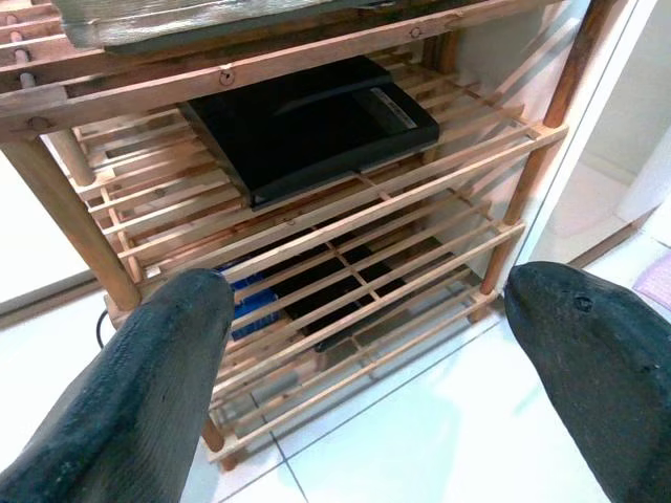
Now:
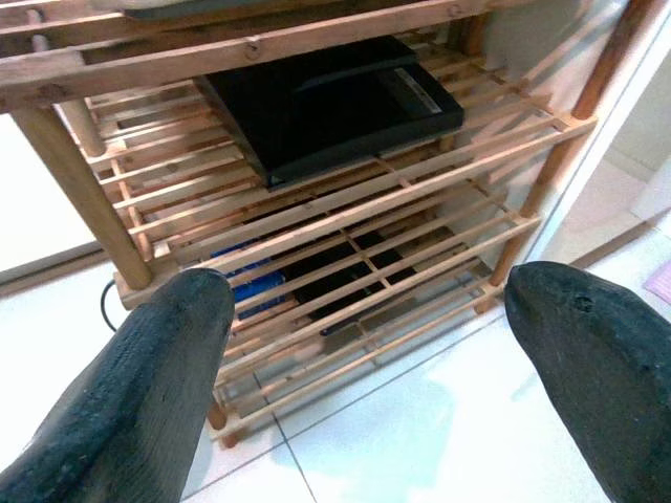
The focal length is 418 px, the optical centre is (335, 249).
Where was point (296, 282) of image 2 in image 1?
[287, 298]
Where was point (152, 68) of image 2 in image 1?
[132, 98]
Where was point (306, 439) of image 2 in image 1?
[306, 458]
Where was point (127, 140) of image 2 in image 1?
[115, 169]
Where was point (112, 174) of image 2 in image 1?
[102, 201]
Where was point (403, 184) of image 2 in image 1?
[383, 198]
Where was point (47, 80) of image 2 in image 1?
[33, 113]
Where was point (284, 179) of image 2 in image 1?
[268, 198]
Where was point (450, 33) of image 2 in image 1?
[424, 52]
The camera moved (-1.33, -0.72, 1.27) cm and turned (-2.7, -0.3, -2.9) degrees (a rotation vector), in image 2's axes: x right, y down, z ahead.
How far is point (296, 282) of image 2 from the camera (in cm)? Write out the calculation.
In image 1: (287, 298)
Lens distortion: small
Corrected for the turn = (287, 298) rotated by (2.7, 0.3, 2.9) degrees = (288, 276)
Disparity in x = 288 − 296 = -8 px, too small to triangulate
Depth by eye ≈ 62.0 cm
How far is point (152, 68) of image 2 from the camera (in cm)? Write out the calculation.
In image 1: (132, 98)
Lens distortion: small
Corrected for the turn = (132, 98) rotated by (2.7, 0.3, 2.9) degrees = (139, 65)
Disparity in x = 139 − 152 = -13 px
Pixels from centre = 139 − 335 = -196 px
Depth = (focal length × move right − pixels from centre × move ahead) ÷ disparity = (418 × (-1.33) − (-196) × 1.27) ÷ (-13) = (-555.94 − (-248.92)) ÷ (-13) = -307.02 ÷ (-13) = 23.6 cm
